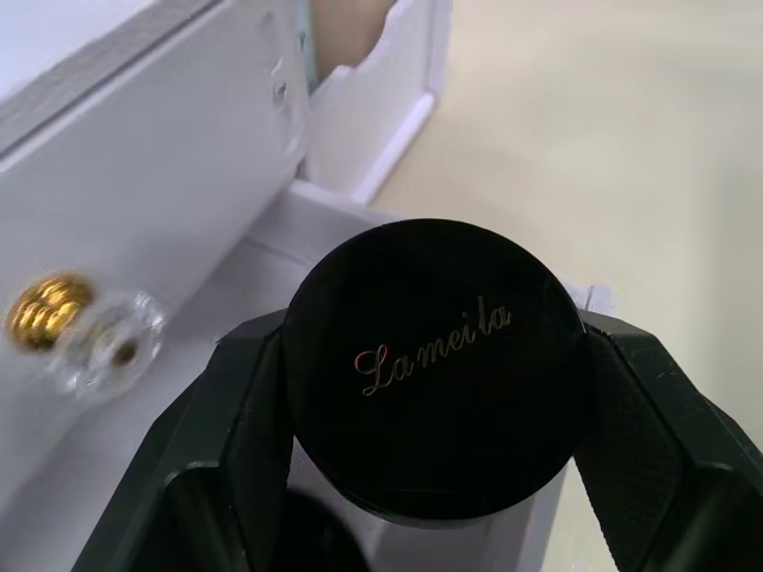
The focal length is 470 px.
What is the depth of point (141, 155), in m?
0.083
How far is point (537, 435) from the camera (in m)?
0.072
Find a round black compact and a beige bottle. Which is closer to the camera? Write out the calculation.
Round black compact: at (438, 360), depth ≈ 7.6 cm
Beige bottle: at (348, 26), depth ≈ 18.3 cm
Depths: 7.6 < 18.3
Closer: round black compact
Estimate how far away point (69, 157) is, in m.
0.072
